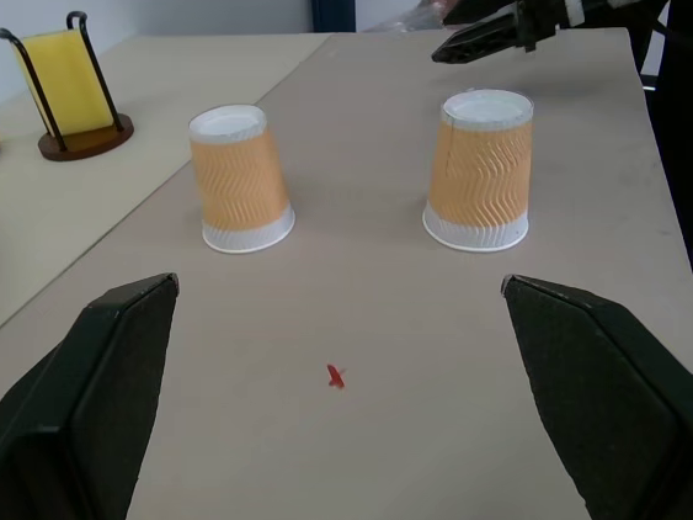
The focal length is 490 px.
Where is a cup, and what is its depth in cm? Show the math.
Pixel: (478, 197)
Opposite edges: (475, 250), (481, 90)
Size in the image = sqrt((481 - 475)^2 + (250 - 90)^2) = 160 px
Physical size ≈ 10.0 cm
Distance from the camera = focal length * physical size / size in the image = 490 * 10.0 / 160 = 30.6 cm
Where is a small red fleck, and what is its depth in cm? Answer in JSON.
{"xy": [336, 375], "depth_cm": 24.8}
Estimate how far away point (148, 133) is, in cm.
53.5
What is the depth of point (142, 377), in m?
0.080
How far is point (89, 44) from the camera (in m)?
0.480
